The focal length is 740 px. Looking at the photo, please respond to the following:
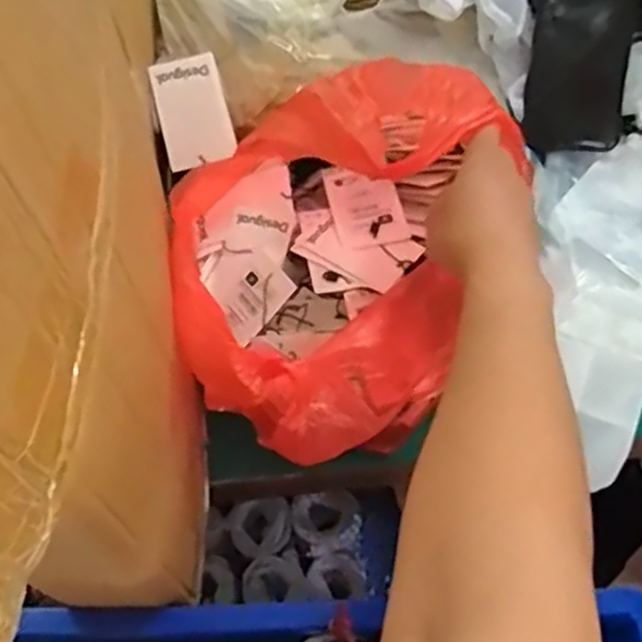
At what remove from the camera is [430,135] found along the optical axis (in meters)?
0.450

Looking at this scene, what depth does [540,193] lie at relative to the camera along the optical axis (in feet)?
2.289

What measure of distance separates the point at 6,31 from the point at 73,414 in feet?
0.493

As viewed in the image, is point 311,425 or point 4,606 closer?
point 4,606

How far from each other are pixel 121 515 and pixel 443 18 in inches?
21.11

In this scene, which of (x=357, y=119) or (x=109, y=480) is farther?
(x=357, y=119)

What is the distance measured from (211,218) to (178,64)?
14.6 cm

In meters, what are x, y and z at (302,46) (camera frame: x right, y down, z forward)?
(-0.016, -0.242, 0.656)

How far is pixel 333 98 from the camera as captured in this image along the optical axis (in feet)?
1.768

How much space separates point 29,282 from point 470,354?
0.647 ft

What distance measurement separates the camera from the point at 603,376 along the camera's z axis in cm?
61.2

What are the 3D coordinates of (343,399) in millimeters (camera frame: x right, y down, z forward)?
(14, 49, 463)

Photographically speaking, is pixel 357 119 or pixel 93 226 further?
pixel 357 119

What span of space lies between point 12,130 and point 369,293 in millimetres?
326

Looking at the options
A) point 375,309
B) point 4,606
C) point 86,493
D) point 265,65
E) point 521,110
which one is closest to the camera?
point 4,606

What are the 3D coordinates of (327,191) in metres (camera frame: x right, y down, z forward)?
(0.005, -0.108, 0.618)

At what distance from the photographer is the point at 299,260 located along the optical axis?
1.931 ft

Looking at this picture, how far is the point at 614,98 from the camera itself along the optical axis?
711 millimetres

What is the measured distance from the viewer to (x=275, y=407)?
0.445 m

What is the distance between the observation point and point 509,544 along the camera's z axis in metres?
0.246

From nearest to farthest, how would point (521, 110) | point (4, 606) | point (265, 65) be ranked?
point (4, 606) < point (265, 65) < point (521, 110)

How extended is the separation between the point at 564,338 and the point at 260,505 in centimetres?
49.8

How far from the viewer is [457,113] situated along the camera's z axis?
0.450 metres
